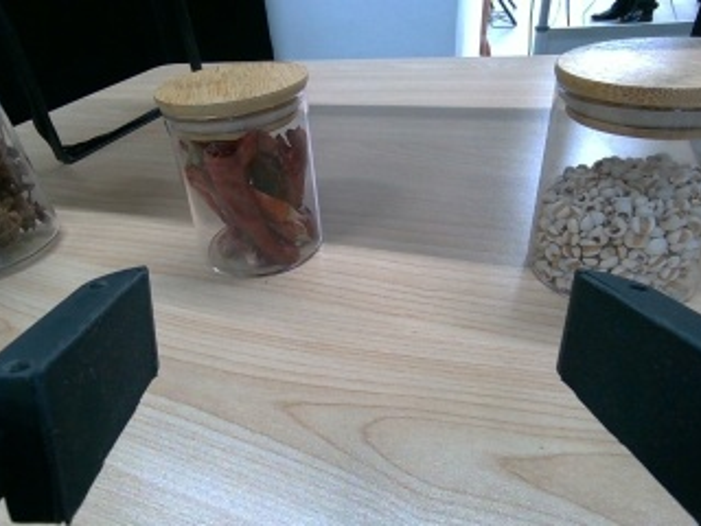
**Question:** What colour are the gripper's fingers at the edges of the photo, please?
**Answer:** The gripper's fingers are black.

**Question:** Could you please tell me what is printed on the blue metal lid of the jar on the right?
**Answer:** The lid of the jar on the right is actually light brown and looks like wood, rather than blue metal, and no printing is visible on it.

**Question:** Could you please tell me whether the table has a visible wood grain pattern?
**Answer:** Yes, it does.

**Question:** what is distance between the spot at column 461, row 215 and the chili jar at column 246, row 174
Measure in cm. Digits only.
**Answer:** 13.4

